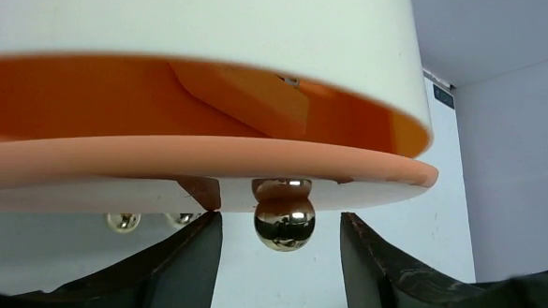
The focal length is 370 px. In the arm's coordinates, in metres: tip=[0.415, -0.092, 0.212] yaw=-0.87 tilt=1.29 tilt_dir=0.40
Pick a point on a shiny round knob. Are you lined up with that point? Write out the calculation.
Shiny round knob: pixel (284, 222)
Spot straight below the gripper: (102, 248)
Offset right in the picture: about -0.019 m (measured in the arm's xy plane; from this camera angle, the point appears right of the landing spot)
Offset up in the picture: about -0.006 m (measured in the arm's xy plane; from this camera angle, the point appears above the landing spot)
Picture right, in the arm's axes = (cos(yaw), sin(yaw)) = (cos(-0.87), sin(-0.87)) = (0.645, -0.764)
Picture up, in the arm's axes = (-sin(yaw), cos(yaw)) = (0.764, 0.645)
Move = offset right * picture right + offset up * picture up = -0.019 * (0.645, -0.764) + (-0.006) * (0.764, 0.645) = (-0.017, 0.011) m
Target = tip + move = (0.415, -0.092) + (-0.017, 0.011) = (0.398, -0.081) m
Length of the move = sqrt((-0.017)^2 + 0.011^2) = 0.02025 m
Lined up (within 0.02 m)? 0.02025 >= 0.02, so no
